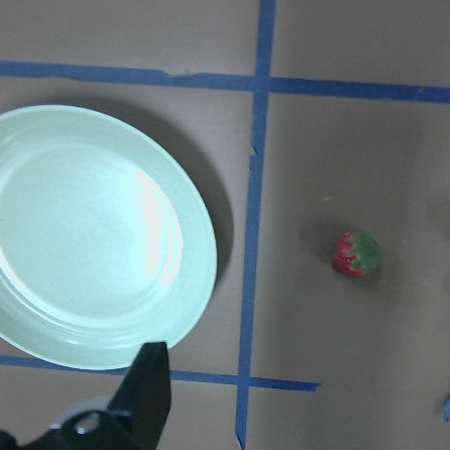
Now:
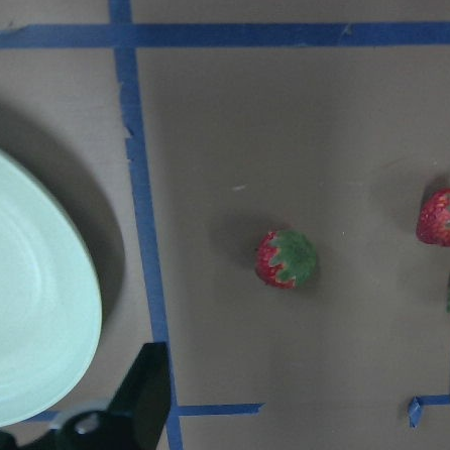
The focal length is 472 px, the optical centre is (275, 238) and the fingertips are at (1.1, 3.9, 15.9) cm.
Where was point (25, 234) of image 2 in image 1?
[165, 218]
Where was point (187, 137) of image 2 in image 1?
[295, 158]
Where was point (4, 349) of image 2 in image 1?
[127, 309]
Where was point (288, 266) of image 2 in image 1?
[360, 258]
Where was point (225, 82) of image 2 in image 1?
[328, 121]
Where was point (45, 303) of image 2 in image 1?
[168, 274]
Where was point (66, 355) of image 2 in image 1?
[175, 317]
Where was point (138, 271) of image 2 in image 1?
[240, 256]
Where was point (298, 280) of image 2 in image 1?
[367, 269]
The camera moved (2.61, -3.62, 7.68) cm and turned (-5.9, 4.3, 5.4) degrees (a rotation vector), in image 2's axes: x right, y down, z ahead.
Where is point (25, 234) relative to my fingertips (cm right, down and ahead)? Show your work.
Match in image 1: (165, 218)
Lens distortion: small
With the camera's turn undone = (165, 218) rotated by (5.9, -4.3, -5.4) degrees = (122, 181)
Shift in x = 122 − 25 = 97 px
Pixels from centre = 122 − 275 = -153 px
Depth = (focal length × move right − pixels from centre × move ahead) / shift = (472 × 2.61 − (-153) × 7.68) / 97 = (1231.92 − (-1175.04)) / 97 = 2406.96 / 97 = 24.8 cm
Right of the camera = (x − centre x) × depth / focal length = (25 − 275) × 24.8 / 472 = -13.1 cm
Down from the camera = (y − centre y) × depth / focal length = (234 − 238) × 24.8 / 472 = -0.2 cm
From the fingertips = (right, down, depth) − fingertips = (-13.1, -0.2, 24.8) − (1.1, 3.9, 15.9) = (-14.2, -4.1, 8.9) cm
Is that point where the fingertips would close? no
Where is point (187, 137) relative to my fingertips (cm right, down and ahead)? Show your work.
Match in image 1: (295, 158)
Lens distortion: small
With the camera's turn undone = (295, 158) rotated by (5.9, -4.3, -5.4) degrees = (250, 107)
Shift in x = 250 − 187 = 63 px
Pixels from centre = 250 − 275 = -25 px
Depth = (focal length × move right − pixels from centre × move ahead) / shift = (472 × 2.61 − (-25) × 7.68) / 63 = (1231.92 − (-192)) / 63 = 1423.92 / 63 = 22.6 cm
Right of the camera = (x − centre x) × depth / focal length = (187 − 275) × 22.6 / 472 = -4.2 cm
Down from the camera = (y − centre y) × depth / focal length = (137 − 238) × 22.6 / 472 = -4.8 cm
From the fingertips = (right, down, depth) − fingertips = (-4.2, -4.8, 22.6) − (1.1, 3.9, 15.9) = (-5.3, -8.7, 6.7) cm
Is that point where the fingertips would close? no
